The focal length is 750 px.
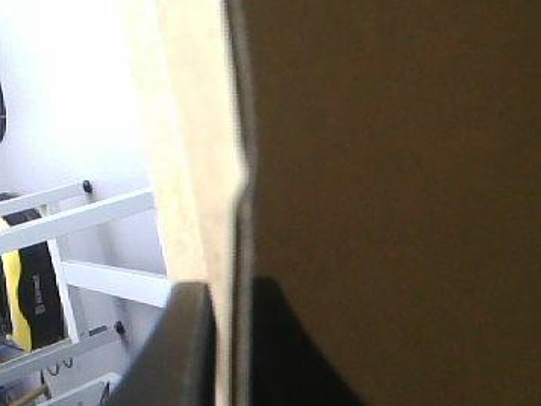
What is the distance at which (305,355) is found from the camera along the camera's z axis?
93 mm

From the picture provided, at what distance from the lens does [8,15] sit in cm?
338.4

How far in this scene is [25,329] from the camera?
3530 mm

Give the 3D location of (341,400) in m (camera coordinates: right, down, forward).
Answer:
(0.008, 0.021, 0.084)

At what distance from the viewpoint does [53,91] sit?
3.233 metres

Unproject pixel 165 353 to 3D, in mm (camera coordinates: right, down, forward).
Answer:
(-13, 18, 93)

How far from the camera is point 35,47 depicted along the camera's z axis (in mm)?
3255

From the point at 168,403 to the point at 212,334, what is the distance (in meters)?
0.019

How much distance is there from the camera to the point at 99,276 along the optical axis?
3238 millimetres

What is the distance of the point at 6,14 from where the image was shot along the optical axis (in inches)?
133.65

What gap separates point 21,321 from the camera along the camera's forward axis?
11.550 ft

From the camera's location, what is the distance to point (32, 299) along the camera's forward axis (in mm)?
3533

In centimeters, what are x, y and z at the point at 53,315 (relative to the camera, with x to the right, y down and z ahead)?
(-103.1, 53.6, 357.4)
